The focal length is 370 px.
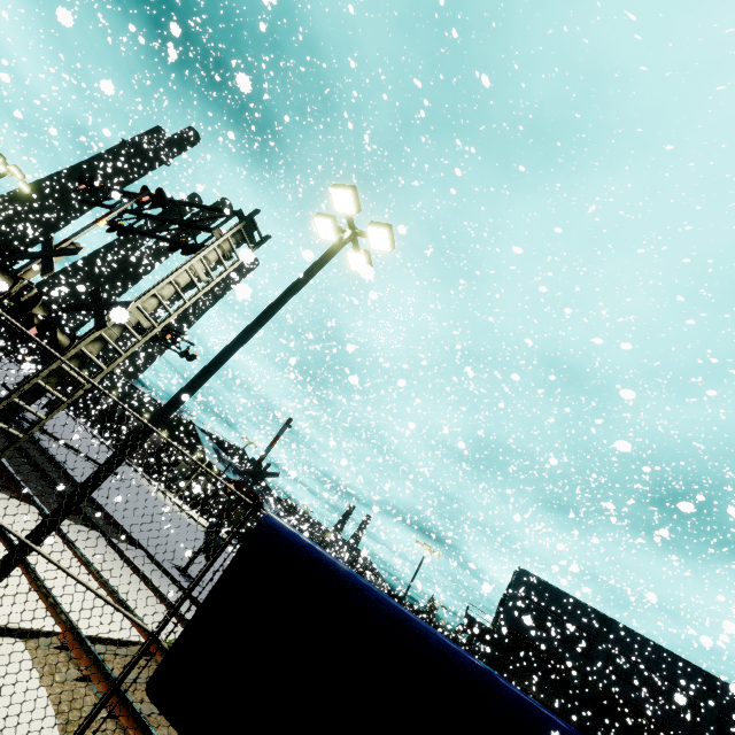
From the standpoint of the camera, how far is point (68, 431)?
1203 inches

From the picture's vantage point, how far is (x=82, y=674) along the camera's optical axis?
5.27 metres

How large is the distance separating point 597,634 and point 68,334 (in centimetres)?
4703

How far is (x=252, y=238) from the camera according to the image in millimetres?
10531

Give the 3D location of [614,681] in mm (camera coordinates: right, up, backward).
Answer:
(22097, -28044, -32812)

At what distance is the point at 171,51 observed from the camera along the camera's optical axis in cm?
647

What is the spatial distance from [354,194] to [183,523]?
31514 mm

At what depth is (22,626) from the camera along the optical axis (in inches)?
208

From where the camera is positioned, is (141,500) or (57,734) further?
(141,500)

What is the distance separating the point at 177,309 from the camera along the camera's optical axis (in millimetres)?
9125

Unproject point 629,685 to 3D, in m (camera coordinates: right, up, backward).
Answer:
(23.21, -28.08, -32.50)

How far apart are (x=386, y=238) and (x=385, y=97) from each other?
3385mm

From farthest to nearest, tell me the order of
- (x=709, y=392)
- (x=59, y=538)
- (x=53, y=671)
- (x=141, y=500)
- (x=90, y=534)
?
1. (x=141, y=500)
2. (x=90, y=534)
3. (x=59, y=538)
4. (x=709, y=392)
5. (x=53, y=671)

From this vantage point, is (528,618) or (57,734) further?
(528,618)

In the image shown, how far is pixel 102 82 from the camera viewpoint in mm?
4281

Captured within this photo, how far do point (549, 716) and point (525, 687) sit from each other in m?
42.4

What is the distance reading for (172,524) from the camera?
26.2 metres

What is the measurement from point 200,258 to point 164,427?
158 feet

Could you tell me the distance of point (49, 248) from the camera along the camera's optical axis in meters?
8.22

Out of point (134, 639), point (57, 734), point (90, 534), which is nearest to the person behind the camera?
point (57, 734)

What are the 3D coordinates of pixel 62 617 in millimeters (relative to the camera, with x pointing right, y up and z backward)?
(-4962, -4065, -5980)

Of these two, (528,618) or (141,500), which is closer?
(528,618)

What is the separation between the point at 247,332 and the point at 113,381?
63.1 m
